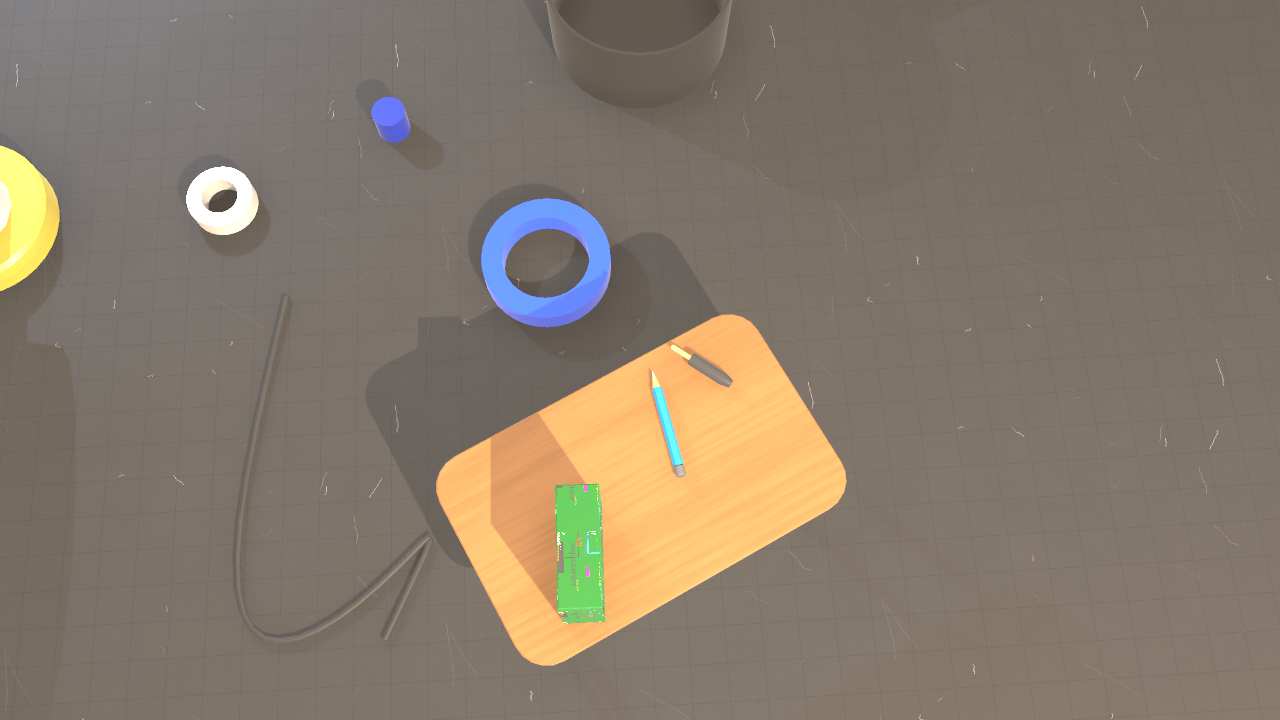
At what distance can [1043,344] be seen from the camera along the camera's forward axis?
3.644ft

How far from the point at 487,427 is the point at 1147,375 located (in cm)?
57.2

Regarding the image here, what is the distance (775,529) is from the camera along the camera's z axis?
0.943 metres

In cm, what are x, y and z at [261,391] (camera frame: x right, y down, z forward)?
(-32.6, 2.7, 109.7)

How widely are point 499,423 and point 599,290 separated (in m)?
0.143

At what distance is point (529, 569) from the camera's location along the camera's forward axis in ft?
3.064

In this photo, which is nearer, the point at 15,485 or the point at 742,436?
the point at 742,436

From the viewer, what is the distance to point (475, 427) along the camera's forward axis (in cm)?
108.7

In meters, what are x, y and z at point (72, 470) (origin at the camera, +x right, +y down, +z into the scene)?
(-0.480, 0.093, 1.075)

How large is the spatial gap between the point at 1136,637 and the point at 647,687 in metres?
0.399

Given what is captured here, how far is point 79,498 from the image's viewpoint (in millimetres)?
1068

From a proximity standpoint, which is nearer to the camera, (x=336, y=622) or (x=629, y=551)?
(x=629, y=551)

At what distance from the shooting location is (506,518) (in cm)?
94.6

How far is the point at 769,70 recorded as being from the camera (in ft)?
3.924

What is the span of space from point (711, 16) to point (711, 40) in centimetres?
9.6

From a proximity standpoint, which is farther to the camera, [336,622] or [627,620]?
[336,622]

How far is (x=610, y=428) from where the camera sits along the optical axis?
96.7 centimetres
